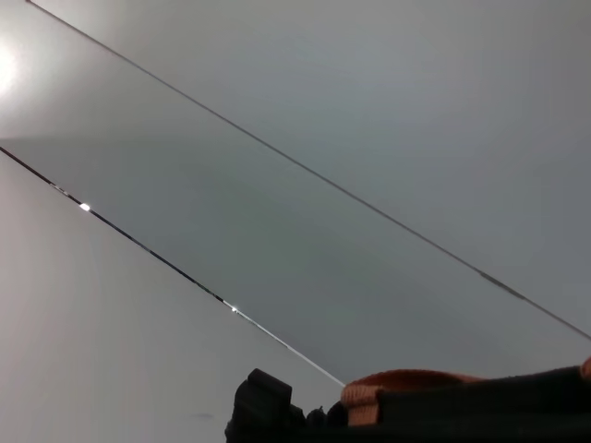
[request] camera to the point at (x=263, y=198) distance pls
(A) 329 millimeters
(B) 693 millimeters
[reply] B
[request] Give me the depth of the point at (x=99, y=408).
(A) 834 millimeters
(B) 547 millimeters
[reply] A
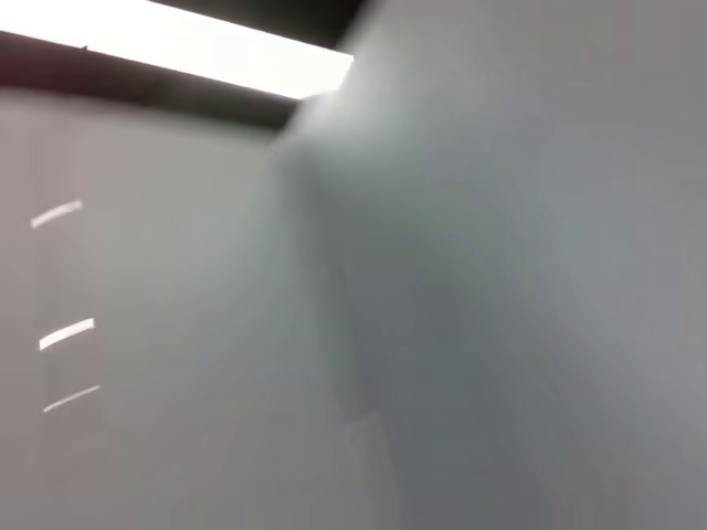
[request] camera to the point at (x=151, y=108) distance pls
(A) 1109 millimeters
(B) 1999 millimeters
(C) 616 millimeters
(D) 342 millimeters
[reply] B
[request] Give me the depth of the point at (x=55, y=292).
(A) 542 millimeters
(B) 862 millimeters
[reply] B
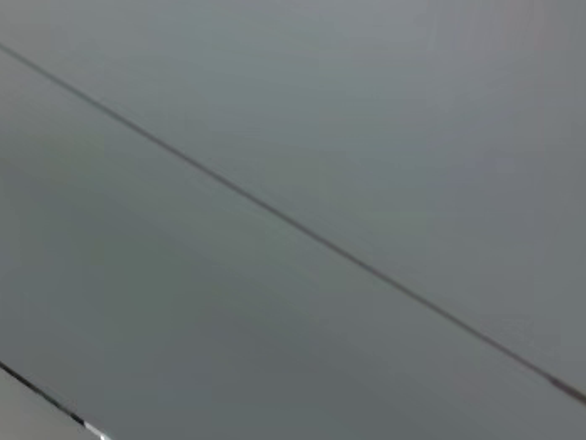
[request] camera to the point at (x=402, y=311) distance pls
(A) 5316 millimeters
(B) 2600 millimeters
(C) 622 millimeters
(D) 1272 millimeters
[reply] C
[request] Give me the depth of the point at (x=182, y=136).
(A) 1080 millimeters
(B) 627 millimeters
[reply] B
